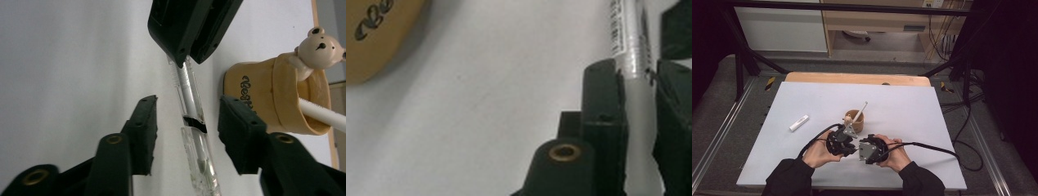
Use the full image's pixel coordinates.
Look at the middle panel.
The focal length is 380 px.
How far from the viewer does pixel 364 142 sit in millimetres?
188

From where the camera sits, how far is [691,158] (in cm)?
6.9

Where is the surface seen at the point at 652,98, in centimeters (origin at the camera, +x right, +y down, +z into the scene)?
(3.2, 0.0, 8.8)

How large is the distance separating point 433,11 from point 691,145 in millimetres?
154

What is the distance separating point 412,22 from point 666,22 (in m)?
0.114

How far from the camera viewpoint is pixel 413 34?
0.635 ft

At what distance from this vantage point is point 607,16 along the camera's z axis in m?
0.179

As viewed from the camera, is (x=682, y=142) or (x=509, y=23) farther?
(x=509, y=23)

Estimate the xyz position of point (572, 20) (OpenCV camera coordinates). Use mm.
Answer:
(26, -37, 182)

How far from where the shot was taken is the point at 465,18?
191mm

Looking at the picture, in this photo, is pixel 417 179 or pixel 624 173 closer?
pixel 624 173

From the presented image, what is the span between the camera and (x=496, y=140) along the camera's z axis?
179mm

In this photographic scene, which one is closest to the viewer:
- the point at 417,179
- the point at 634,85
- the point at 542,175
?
the point at 542,175

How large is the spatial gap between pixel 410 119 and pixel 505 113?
0.043 m

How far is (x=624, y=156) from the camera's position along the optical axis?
0.077 metres

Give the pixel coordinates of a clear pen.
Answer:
(629, 36)

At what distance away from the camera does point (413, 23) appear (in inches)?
7.66

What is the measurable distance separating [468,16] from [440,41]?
1.8 cm
